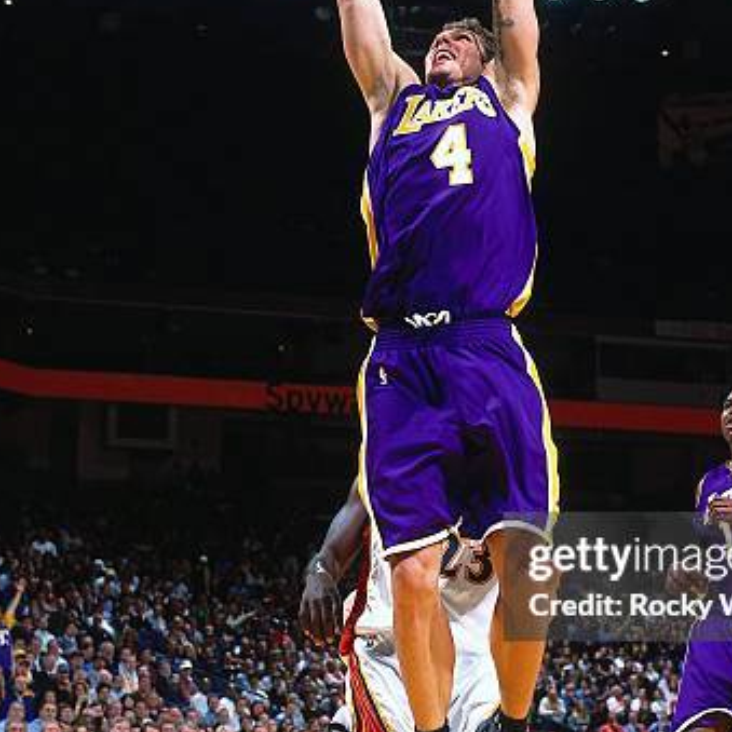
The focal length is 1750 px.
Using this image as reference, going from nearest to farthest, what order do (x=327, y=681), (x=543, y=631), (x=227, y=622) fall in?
(x=543, y=631) → (x=327, y=681) → (x=227, y=622)

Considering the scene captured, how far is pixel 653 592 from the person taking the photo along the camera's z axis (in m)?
31.1

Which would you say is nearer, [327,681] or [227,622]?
[327,681]

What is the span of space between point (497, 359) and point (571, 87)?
89.0ft

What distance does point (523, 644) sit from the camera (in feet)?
14.6

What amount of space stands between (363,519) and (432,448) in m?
0.43

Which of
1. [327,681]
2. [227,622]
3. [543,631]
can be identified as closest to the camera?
[543,631]

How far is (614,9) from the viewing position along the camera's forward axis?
24.3 metres

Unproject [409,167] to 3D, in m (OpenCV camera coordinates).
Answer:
(0.12, -0.53, 4.68)

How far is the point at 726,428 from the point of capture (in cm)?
680

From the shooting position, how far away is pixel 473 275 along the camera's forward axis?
14.9 ft

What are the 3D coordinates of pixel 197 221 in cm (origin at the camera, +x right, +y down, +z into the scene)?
(-309, -266, 3211)

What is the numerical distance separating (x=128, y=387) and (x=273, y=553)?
14.8ft

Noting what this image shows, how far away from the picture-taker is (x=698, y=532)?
7068 millimetres

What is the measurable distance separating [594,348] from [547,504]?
31.6 metres

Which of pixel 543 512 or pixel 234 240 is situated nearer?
pixel 543 512

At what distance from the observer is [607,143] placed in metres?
32.9

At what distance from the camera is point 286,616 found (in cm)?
2549

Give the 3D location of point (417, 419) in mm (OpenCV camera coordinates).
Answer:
(132, 137, 4445)

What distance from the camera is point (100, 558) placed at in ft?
83.6

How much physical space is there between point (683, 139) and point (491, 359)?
29.1 m

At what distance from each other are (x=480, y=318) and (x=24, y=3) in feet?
66.6
